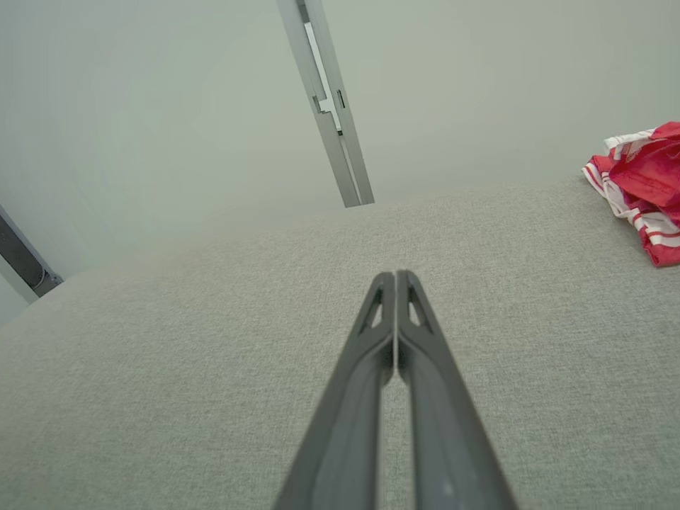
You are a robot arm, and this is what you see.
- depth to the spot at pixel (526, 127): 69.0 cm
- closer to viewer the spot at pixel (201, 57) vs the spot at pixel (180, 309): the spot at pixel (180, 309)
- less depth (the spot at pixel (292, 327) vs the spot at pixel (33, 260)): the spot at pixel (292, 327)
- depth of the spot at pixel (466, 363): 22.7 cm
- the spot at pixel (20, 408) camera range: 35.2 cm
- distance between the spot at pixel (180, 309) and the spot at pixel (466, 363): 31.1 cm
